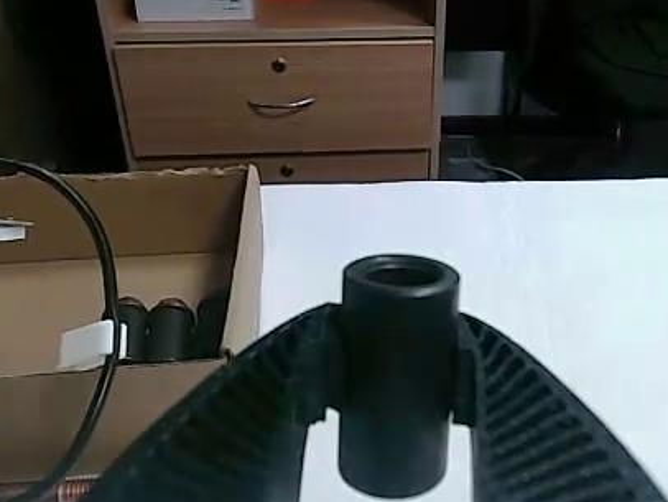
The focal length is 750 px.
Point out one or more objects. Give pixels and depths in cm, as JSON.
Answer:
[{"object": "black sleeve", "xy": [400, 377], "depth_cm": 12.4}]

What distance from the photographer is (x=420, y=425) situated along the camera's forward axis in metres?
0.128

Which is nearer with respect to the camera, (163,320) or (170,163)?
(163,320)

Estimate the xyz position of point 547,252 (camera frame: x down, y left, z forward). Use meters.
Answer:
(0.001, -0.108, 0.370)

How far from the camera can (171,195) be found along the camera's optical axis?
368mm

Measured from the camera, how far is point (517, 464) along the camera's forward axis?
0.304 feet

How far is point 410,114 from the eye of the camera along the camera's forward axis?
3.260 ft

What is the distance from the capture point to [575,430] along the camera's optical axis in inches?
3.87

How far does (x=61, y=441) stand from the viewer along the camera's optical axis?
275 millimetres

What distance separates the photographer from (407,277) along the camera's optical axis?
133mm

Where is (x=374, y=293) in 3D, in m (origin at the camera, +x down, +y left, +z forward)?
(0.007, -0.007, 0.120)

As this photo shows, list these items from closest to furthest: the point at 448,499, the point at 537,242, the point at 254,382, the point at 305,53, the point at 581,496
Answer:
1. the point at 581,496
2. the point at 254,382
3. the point at 448,499
4. the point at 537,242
5. the point at 305,53

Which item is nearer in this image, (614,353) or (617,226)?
(614,353)

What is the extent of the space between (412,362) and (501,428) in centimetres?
2.5

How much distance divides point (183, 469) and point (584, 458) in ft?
0.162

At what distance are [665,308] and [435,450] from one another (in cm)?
23.7

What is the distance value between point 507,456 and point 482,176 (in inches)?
55.52

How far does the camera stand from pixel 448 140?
1.594 m
